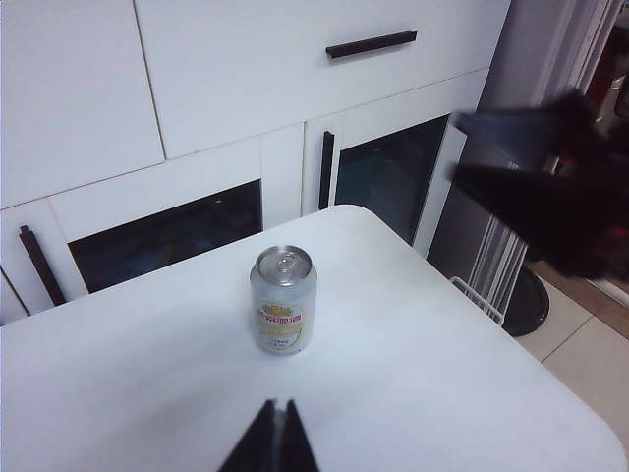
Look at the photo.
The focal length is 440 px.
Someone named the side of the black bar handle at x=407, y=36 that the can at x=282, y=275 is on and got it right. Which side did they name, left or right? left
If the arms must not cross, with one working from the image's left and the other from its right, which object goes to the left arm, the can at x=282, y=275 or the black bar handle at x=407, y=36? the can
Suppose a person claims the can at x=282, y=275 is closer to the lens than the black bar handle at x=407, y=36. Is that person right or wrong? right
